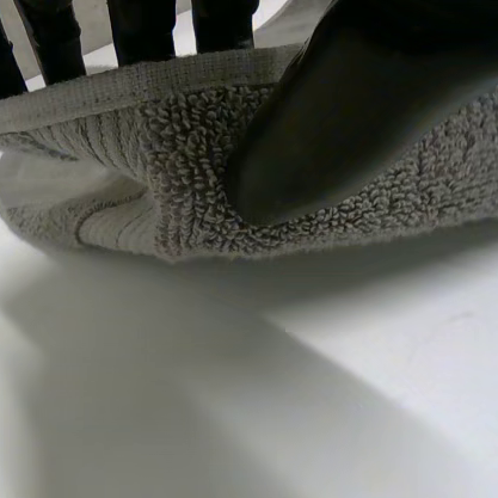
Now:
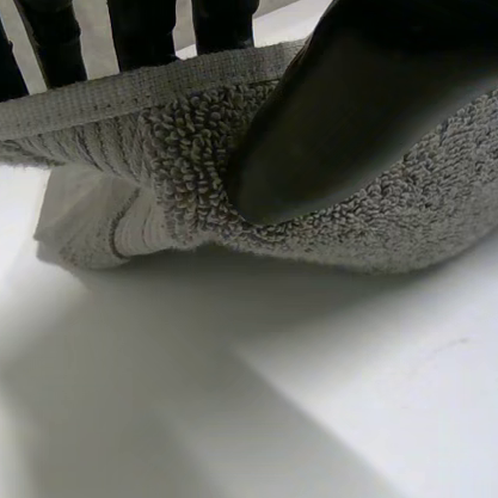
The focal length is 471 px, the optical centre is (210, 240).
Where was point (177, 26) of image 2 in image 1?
hidden
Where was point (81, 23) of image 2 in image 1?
out of view
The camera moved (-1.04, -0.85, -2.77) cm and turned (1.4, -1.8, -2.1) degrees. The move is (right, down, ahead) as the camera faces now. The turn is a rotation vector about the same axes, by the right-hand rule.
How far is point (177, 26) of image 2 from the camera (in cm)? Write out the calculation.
Same point in image 1: hidden, so can't triangulate
Estimated depth ≈ 77.4 cm
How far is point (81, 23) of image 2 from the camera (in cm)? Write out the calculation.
Same point in image 1: out of view, so can't triangulate
Estimated depth ≈ 69.3 cm
